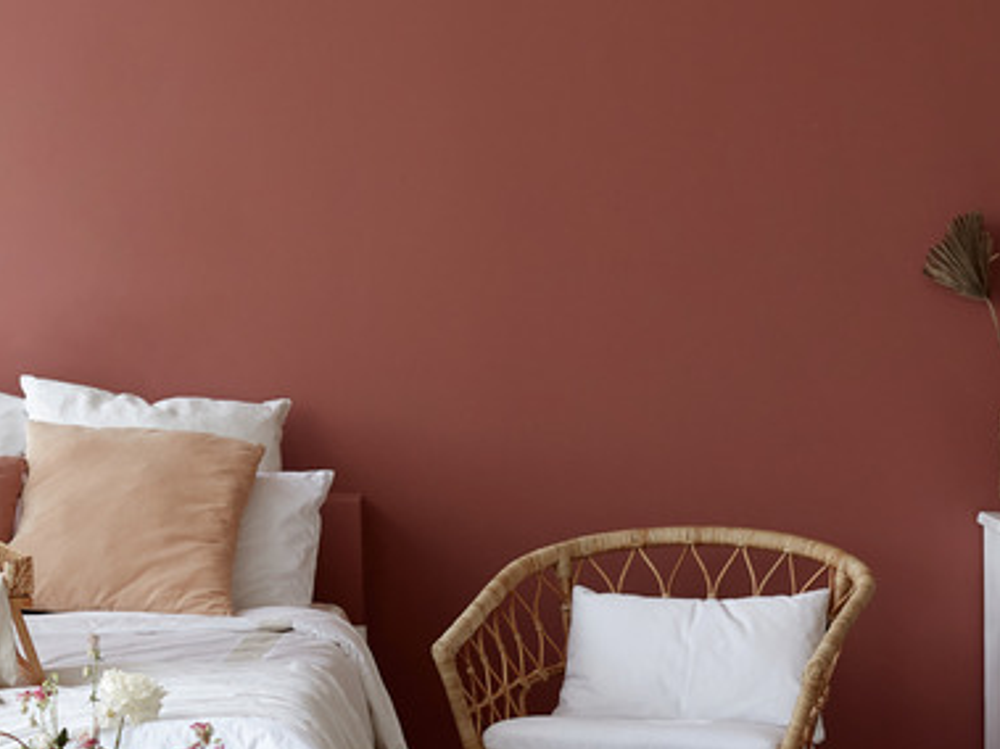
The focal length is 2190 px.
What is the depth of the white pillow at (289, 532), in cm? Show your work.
Endpoints: (291, 471), (269, 607)
Physical span ≈ 31.9 cm
Span in the image = √((291 - 269)² + (607 - 471)²) = 138 px
Depth = focal length × physical span / span in the image = 2190 × 31.9 / 138 = 506.2 cm
